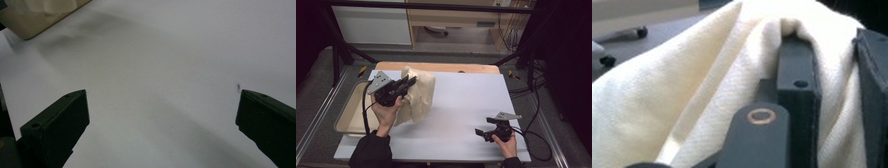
(1) Estimate the real-world distance between pixel (725, 159) and pixel (704, 127). Answer in cm. Tell me briefly.
Solution: Straight line: 4.0 cm.
(2) How far back from the lens is pixel (725, 159)? Answer in cm. Tell me briefly.
Solution: Estimated at 6.2 cm.
(3) Judging by depth only, is pixel (857, 147) nearer to the viewer than pixel (640, 50)?
Solution: yes
